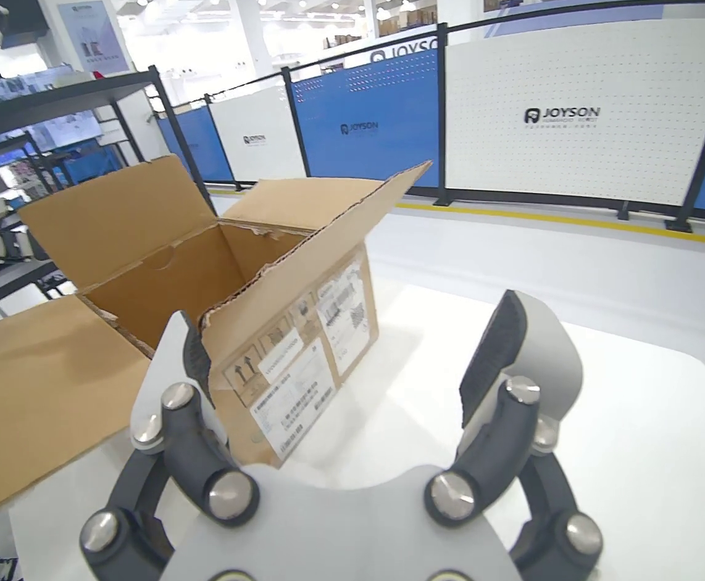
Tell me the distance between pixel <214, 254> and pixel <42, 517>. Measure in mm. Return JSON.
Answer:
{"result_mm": 386}
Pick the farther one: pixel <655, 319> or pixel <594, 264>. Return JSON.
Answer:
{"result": "pixel <594, 264>"}
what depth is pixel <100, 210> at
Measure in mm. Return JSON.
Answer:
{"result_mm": 404}
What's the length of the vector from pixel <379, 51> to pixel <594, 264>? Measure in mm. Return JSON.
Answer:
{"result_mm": 2044}
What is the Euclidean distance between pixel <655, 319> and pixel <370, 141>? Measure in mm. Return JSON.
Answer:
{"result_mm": 2233}
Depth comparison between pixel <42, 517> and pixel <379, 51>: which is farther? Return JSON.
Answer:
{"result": "pixel <379, 51>"}
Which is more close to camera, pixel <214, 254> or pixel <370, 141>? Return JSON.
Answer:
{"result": "pixel <214, 254>"}
